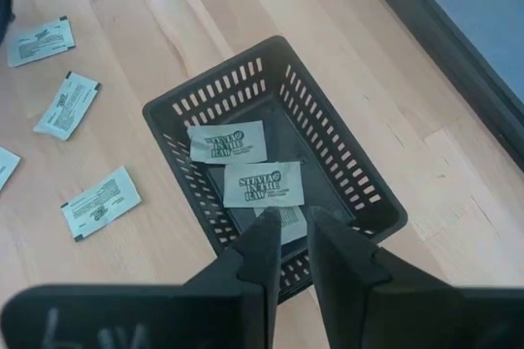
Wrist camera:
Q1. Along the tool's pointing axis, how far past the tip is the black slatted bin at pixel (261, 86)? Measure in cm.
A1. 17.0

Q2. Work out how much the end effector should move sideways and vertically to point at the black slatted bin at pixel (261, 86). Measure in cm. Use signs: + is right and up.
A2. [-0.9, 3.2]

